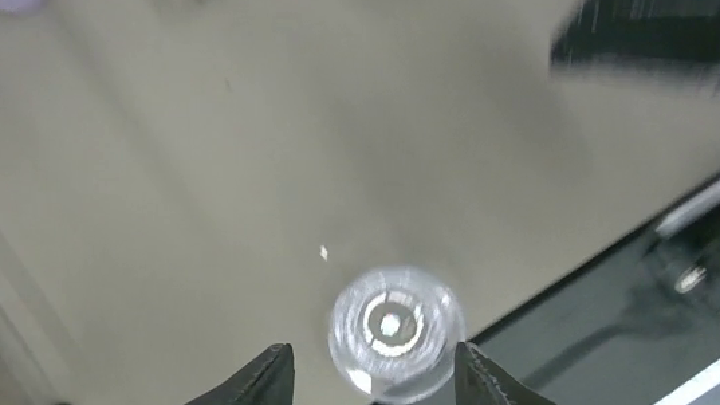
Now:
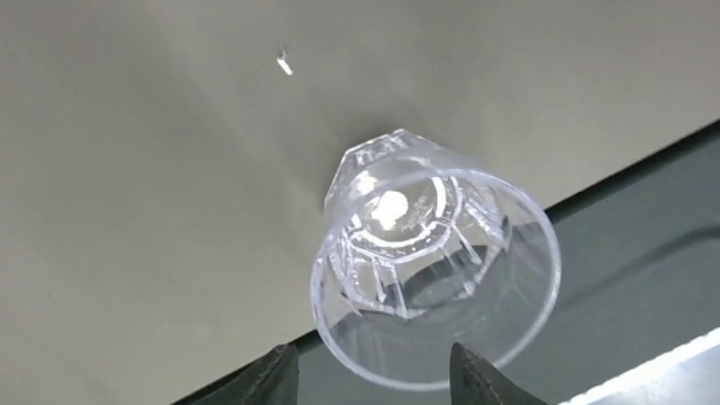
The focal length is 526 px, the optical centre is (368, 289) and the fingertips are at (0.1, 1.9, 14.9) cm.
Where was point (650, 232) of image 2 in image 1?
[568, 334]
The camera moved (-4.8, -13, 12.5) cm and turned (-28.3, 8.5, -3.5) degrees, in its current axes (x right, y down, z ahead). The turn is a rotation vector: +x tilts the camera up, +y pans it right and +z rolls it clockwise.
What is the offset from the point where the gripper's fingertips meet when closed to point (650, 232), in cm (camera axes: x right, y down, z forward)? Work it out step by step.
Same point in image 1: (568, 334)
Lens distortion: small
With the camera's turn undone = (568, 334) rotated by (28.3, -8.5, 3.5) degrees = (498, 76)
Parallax in y = 76 - 232 = -156 px
Pixels from centre = 76 - 289 = -213 px
Depth = (focal length * move down - pixels from centre * move ahead) / parallax = (526 * (-13) - (-213) * 12.5) / (-156) = (-6838 - (-2662.5)) / (-156) = -4175.5 / (-156) = 26.8 cm
Right of the camera = (x - centre x) * depth / focal length = (650 - 368) * 26.8 / 526 = 14.4 cm
Down from the camera = (y - centre y) * depth / focal length = (232 - 289) * 26.8 / 526 = -2.9 cm
Offset = (right, down, depth) - fingertips = (14.4, -2.9, 26.8) - (0.1, 1.9, 14.9) = (14.3, -4.8, 11.9) cm
Between the fingers? no
